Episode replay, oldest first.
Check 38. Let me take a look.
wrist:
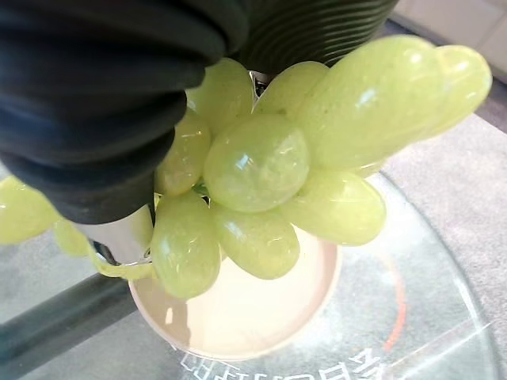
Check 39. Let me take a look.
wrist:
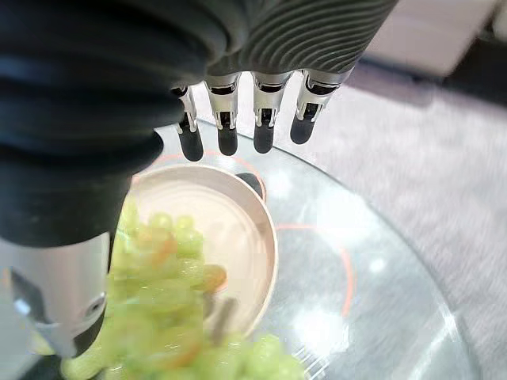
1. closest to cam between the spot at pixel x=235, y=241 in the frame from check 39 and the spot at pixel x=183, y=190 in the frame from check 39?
spot at pixel x=235, y=241 in the frame from check 39
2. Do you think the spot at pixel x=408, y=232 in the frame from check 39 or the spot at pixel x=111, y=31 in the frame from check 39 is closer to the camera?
spot at pixel x=111, y=31 in the frame from check 39
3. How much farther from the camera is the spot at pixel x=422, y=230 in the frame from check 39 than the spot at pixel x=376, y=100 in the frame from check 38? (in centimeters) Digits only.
65.2
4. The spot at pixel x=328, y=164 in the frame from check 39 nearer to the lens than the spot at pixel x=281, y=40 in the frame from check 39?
No.
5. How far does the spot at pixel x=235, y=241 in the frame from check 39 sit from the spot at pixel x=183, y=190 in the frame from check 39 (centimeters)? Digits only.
8.7
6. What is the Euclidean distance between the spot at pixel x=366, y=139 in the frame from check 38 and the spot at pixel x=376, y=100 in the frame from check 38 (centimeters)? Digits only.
1.1
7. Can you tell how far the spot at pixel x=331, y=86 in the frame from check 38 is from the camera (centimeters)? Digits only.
6.8
